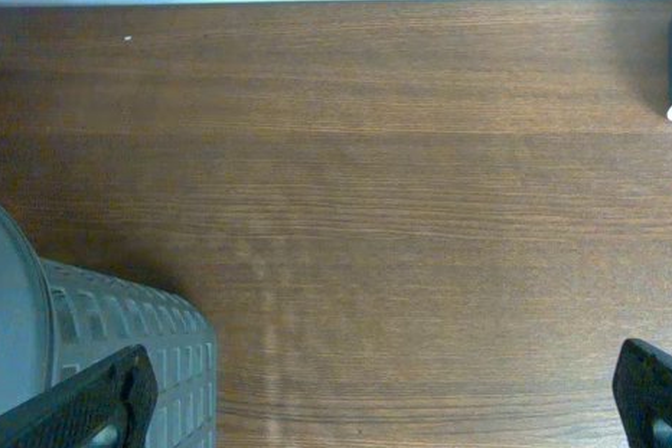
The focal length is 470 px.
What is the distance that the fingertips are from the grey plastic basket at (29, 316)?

The grey plastic basket is 15.0 cm away.

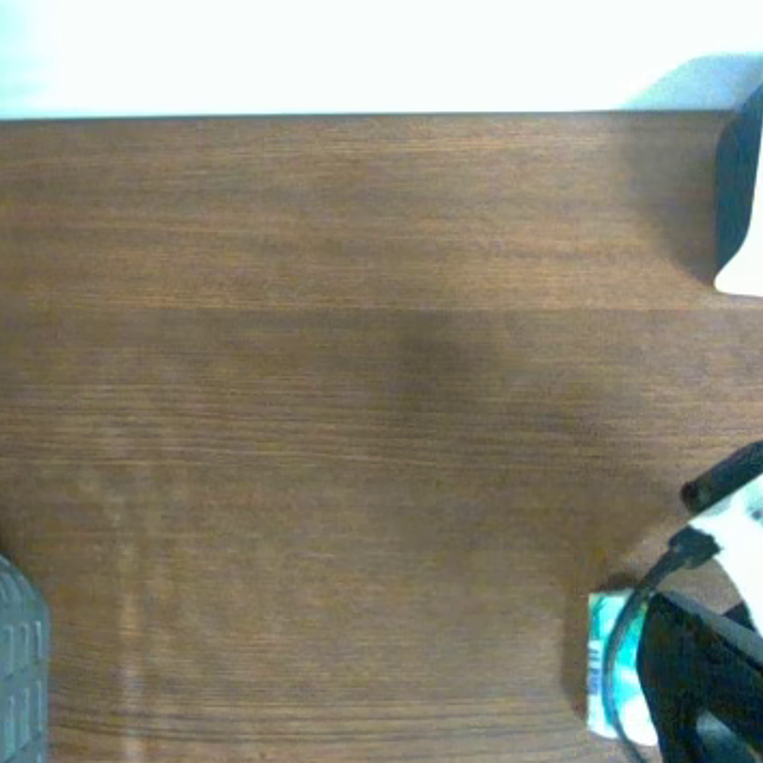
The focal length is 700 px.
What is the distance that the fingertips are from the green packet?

The green packet is 37.4 cm away.

